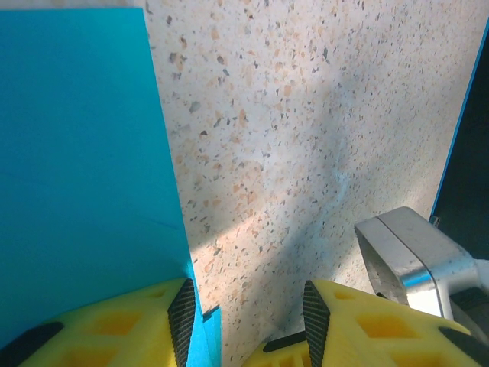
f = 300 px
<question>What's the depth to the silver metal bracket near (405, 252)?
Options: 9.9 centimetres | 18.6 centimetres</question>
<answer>9.9 centimetres</answer>
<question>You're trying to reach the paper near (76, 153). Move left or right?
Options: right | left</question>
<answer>left</answer>
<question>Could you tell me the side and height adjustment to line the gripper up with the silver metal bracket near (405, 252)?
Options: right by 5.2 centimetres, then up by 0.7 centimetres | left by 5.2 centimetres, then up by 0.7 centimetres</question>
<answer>right by 5.2 centimetres, then up by 0.7 centimetres</answer>
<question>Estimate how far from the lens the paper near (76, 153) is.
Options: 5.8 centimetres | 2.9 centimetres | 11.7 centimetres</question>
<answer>5.8 centimetres</answer>
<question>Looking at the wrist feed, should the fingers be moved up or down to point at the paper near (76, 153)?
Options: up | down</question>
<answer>up</answer>
